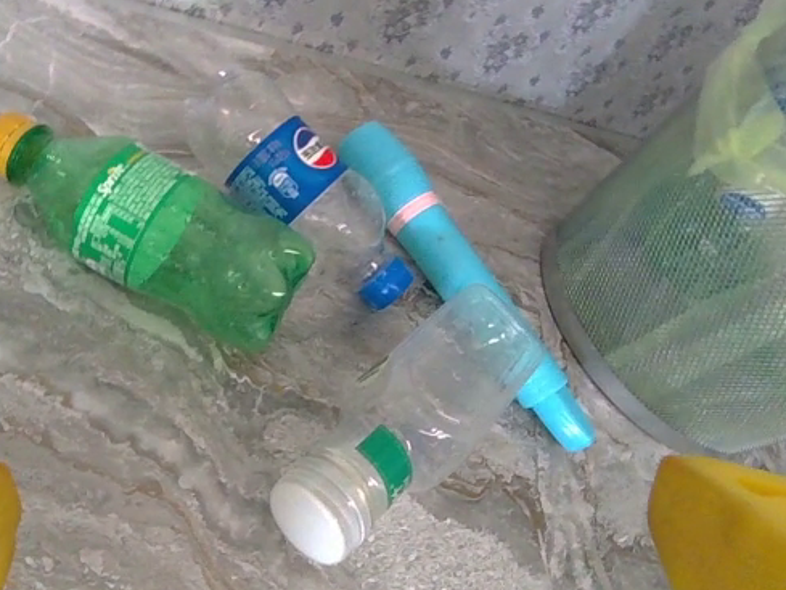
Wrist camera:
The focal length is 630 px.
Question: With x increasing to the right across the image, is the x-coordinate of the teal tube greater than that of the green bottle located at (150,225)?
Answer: yes

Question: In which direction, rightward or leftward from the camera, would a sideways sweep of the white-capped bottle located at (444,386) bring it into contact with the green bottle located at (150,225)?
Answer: leftward

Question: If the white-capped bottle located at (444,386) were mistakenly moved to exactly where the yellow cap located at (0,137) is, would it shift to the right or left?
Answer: left

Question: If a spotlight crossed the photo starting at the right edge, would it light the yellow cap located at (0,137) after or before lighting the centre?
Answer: after

